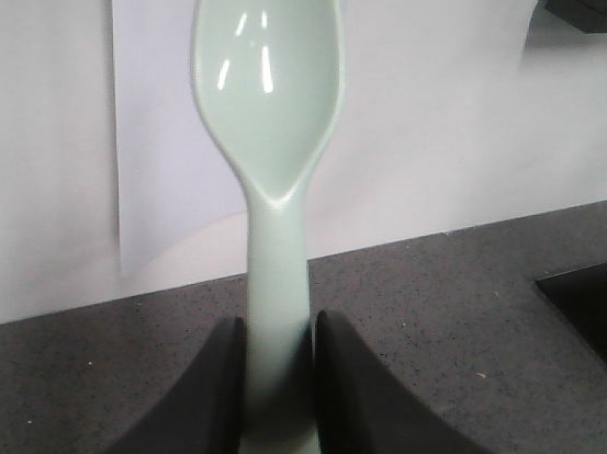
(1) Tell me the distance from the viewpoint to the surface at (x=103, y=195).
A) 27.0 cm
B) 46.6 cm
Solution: B) 46.6 cm
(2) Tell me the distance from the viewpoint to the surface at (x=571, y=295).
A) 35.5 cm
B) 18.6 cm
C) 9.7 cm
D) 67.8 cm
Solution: D) 67.8 cm
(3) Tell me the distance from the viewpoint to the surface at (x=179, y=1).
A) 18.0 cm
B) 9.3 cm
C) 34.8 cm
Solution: C) 34.8 cm
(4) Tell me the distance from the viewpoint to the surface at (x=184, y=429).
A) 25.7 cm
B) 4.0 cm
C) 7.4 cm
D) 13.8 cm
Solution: C) 7.4 cm
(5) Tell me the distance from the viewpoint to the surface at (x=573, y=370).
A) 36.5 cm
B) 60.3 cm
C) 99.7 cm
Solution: B) 60.3 cm
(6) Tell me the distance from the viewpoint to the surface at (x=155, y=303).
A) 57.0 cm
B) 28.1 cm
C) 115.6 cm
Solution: A) 57.0 cm
